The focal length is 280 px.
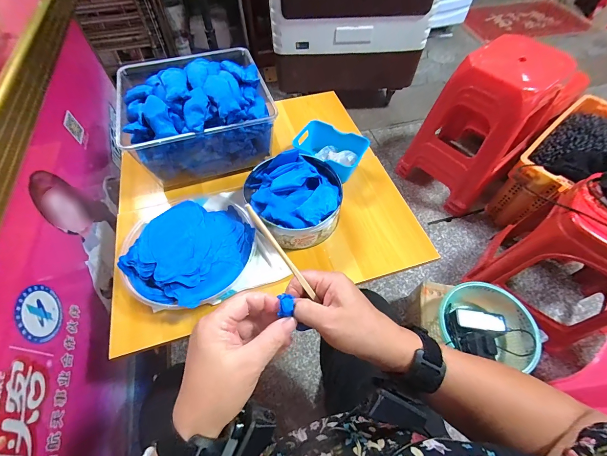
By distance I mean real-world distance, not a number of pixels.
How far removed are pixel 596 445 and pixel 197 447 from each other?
1.046 feet

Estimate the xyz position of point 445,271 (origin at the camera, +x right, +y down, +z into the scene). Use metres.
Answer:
(0.521, 0.159, 1.037)

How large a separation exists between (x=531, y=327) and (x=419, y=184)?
27.86 inches

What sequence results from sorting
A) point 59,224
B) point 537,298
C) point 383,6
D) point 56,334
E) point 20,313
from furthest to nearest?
point 383,6
point 537,298
point 59,224
point 56,334
point 20,313

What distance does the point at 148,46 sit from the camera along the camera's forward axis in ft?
4.32

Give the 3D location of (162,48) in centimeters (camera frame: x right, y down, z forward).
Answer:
(-66.6, -84.8, 133.5)

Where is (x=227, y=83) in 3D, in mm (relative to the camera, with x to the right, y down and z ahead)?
(-144, -276, 540)

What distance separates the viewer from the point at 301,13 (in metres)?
1.08

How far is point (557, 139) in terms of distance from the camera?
1.00 meters

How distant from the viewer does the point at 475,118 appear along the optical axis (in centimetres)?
122.4

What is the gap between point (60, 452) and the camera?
0.42m

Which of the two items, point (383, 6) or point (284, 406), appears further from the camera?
point (383, 6)

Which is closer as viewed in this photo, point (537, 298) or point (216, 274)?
point (216, 274)

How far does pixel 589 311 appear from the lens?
93.1 cm

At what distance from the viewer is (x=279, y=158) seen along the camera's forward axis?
0.57 meters

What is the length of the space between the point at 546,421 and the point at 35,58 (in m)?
0.94

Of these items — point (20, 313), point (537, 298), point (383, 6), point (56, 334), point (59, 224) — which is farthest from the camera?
point (383, 6)

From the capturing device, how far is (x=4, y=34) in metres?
0.57

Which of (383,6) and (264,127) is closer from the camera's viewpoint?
(264,127)

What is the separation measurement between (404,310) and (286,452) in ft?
2.26

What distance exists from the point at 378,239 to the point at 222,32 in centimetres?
163.8

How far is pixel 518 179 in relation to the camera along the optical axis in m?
0.99

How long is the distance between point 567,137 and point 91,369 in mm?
1529
